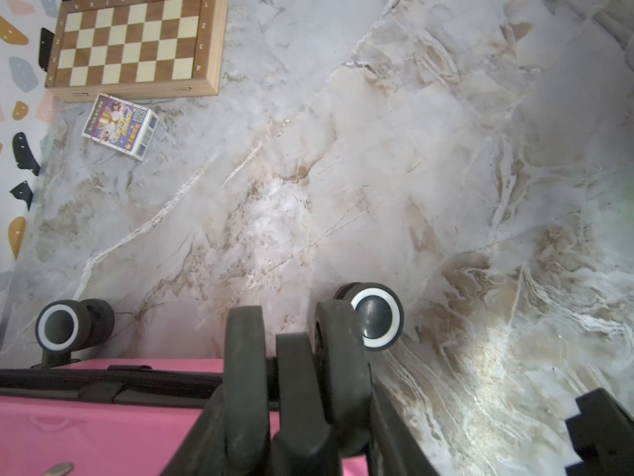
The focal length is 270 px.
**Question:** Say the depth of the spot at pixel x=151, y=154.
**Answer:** 33 centimetres

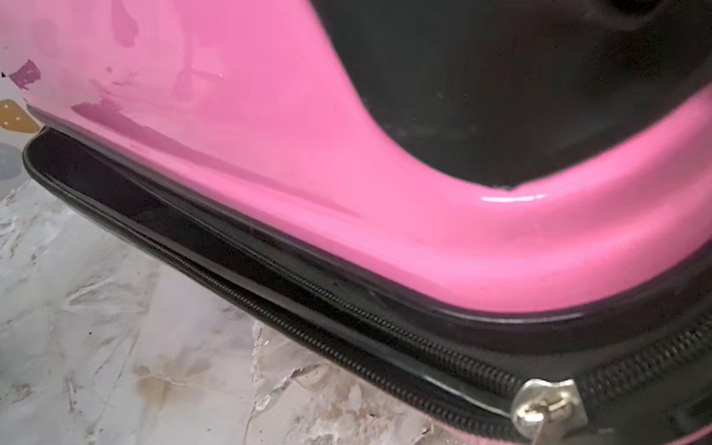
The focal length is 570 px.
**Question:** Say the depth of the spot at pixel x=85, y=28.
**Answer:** 14 centimetres

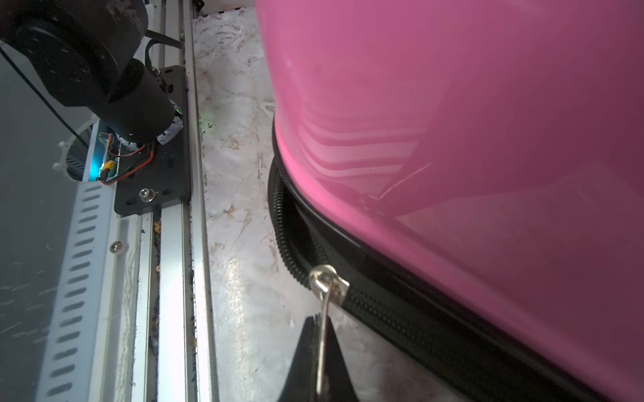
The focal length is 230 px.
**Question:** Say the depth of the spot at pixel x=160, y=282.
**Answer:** 20 centimetres

